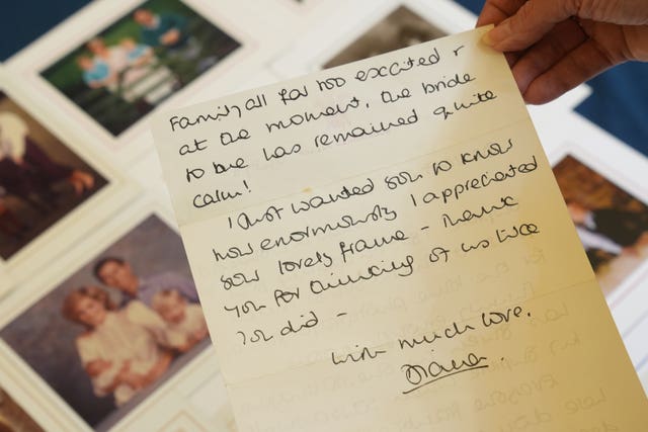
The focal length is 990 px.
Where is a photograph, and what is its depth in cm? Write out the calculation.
Location: (388, 36)
Opposite edges: (323, 66), (428, 22)
Size in the image = √((428 - 323)² + (66 - 22)²) = 114 px
Real size ≈ 7.0 cm
Depth = focal length · real size / size in the image = 990 · 7.0 / 114 = 60.8 cm
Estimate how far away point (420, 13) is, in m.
0.613
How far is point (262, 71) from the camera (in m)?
0.606
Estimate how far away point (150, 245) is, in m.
0.571
